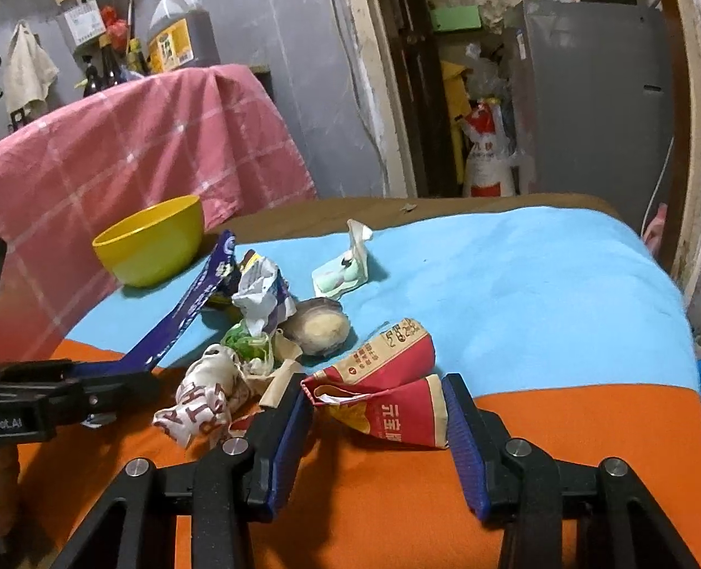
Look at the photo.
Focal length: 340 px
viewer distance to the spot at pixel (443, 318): 17 centimetres
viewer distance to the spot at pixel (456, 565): 7 centimetres
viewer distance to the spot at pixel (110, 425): 15 centimetres
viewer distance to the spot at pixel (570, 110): 73 centimetres
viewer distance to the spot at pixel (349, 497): 10 centimetres
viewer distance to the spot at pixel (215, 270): 17 centimetres
